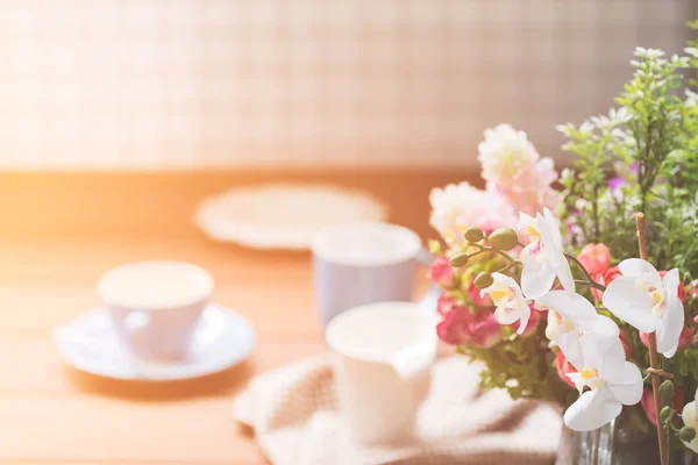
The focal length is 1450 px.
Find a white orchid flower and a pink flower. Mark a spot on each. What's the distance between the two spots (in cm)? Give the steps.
White orchid flower: at (648, 302), depth ≈ 72.5 cm
Pink flower: at (468, 210), depth ≈ 89.1 cm
Gap across the image ≈ 9.0 cm
Depth gap = 89.1 - 72.5 = 16.6 cm
Distance = √(gap across the image² + depth gap²) = √(9.0² + 16.6²) = 18.9 cm
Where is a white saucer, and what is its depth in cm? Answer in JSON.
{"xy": [119, 363], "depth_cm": 112.1}
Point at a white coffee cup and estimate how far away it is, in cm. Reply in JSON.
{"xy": [382, 367], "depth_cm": 96.5}
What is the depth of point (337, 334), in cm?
101.3
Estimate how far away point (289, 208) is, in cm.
154.4
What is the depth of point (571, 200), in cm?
90.3
